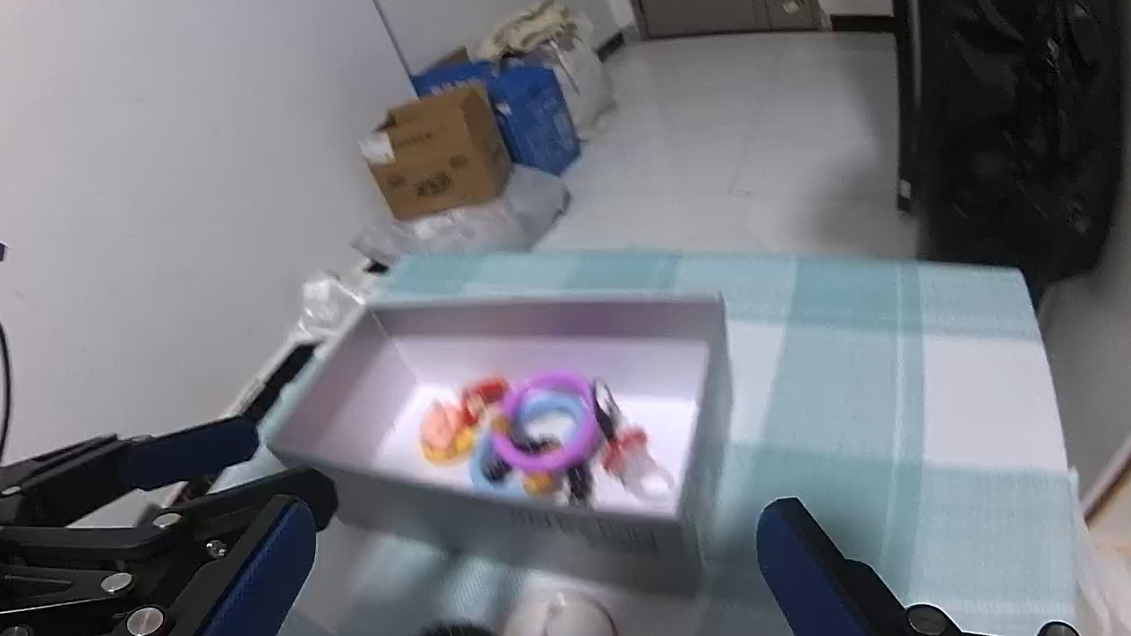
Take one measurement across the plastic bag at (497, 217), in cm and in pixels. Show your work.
Real size ≈ 45.0 cm
Edge pixels: (384, 263), (567, 189)
Apparent size = √((567 - 384)² + (263 - 189)²) = 197 px
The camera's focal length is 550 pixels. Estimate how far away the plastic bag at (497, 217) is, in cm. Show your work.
Distance from the camera = focal length × real size / apparent size = 550 × 45.0 / 197 = 125.6 cm
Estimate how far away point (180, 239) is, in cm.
86.1
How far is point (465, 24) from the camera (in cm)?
142.5
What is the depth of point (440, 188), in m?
1.149
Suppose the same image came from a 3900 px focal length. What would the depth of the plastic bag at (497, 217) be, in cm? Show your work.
Distance from the camera = focal length × real size / apparent size = 3900 × 45.0 / 197 = 890.9 cm
